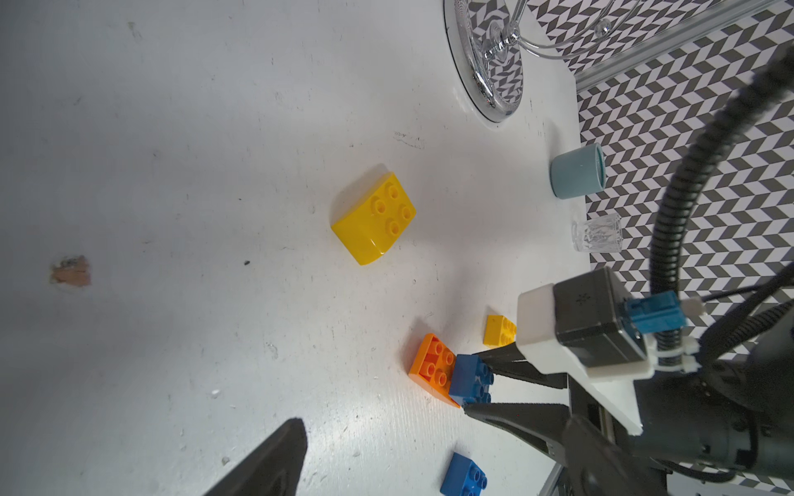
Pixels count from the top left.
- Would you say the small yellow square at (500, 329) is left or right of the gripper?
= right
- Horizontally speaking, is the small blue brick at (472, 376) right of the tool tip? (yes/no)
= yes
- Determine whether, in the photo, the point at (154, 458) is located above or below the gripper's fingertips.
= below
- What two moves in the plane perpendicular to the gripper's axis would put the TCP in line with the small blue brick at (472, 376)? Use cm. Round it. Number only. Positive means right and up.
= [+4, -8]
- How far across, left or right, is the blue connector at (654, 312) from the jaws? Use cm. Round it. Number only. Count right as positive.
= +10
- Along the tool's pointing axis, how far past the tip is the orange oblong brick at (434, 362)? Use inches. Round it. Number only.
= 4
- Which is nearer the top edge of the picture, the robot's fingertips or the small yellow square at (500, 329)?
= the small yellow square at (500, 329)
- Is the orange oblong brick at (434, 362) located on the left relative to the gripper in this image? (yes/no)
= no
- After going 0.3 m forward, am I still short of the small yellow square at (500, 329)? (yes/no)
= no
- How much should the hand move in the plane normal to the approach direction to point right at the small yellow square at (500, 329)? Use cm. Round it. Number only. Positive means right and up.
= [+9, -11]
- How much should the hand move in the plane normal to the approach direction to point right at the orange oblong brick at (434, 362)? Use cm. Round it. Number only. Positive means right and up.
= [+1, -7]
